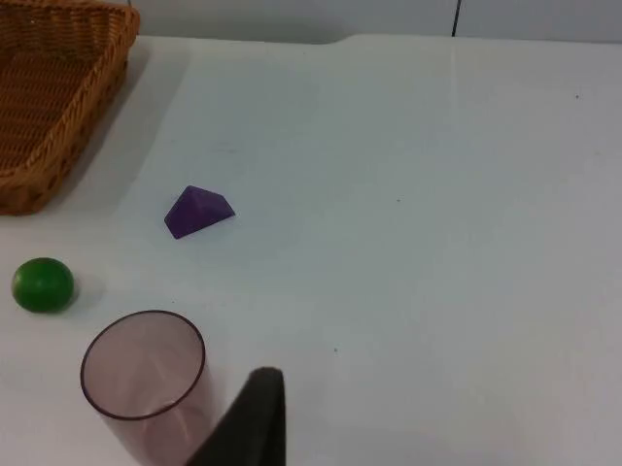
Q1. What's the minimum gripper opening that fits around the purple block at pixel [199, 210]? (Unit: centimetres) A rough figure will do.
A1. 4

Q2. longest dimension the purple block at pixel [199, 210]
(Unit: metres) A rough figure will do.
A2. 0.06

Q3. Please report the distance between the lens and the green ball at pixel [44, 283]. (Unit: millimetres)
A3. 447

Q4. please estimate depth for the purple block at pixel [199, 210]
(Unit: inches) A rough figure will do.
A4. 20

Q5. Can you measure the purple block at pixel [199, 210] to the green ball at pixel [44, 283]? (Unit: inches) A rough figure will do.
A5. 5

